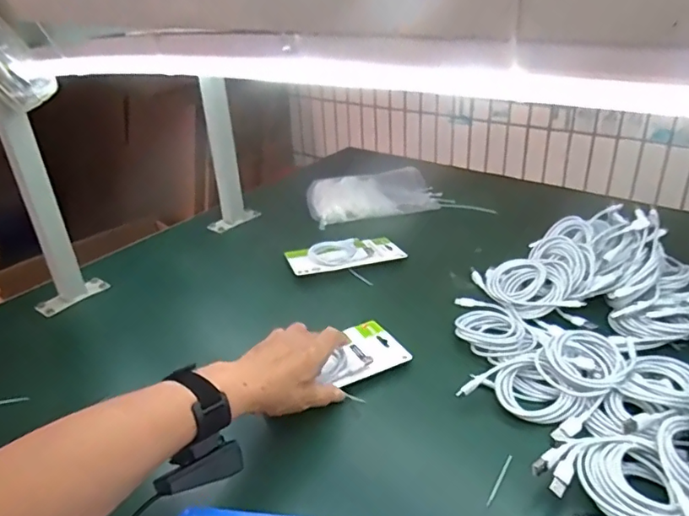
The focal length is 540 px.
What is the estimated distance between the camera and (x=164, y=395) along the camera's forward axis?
433 mm

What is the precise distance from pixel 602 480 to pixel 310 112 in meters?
1.689

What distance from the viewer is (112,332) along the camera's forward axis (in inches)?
31.83

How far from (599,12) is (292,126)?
1821 mm

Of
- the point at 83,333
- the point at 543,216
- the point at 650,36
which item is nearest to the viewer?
the point at 650,36

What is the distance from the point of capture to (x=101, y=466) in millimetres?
369

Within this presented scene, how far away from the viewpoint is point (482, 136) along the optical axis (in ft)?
5.268

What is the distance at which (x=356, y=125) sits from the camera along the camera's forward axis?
1.893 metres

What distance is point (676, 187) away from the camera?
134.7cm

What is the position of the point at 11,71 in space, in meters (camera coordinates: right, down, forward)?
(-0.378, -0.212, 0.612)

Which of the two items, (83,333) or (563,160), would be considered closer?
(83,333)

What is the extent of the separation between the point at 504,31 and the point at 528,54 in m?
0.018

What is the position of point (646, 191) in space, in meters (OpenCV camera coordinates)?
(0.781, -0.171, 1.397)

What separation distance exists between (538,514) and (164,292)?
2.065 feet

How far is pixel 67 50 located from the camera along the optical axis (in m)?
0.597

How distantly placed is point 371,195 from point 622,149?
788 millimetres

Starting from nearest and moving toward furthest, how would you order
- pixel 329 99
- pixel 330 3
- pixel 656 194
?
pixel 330 3
pixel 656 194
pixel 329 99

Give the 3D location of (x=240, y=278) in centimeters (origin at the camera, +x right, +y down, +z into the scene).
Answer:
(-17.2, 3.4, 89.3)

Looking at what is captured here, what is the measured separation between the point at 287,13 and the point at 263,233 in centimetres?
62.6

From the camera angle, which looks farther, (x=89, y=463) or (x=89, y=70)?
(x=89, y=70)

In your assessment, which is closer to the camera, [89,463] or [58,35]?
[89,463]

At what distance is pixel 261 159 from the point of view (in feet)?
6.682

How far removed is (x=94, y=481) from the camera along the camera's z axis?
365 mm
